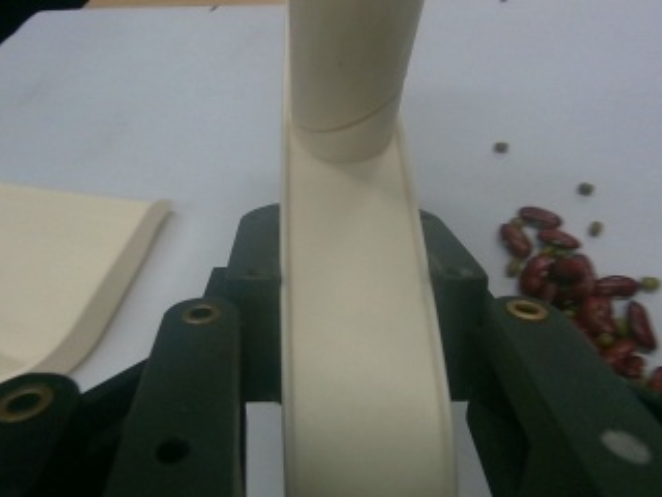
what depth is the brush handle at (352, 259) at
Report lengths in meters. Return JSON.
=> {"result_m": 0.082}
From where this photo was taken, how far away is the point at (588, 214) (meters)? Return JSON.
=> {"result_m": 0.173}
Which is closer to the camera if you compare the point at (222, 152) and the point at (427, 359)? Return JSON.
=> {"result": "point at (427, 359)"}
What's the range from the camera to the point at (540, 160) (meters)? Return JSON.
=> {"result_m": 0.191}
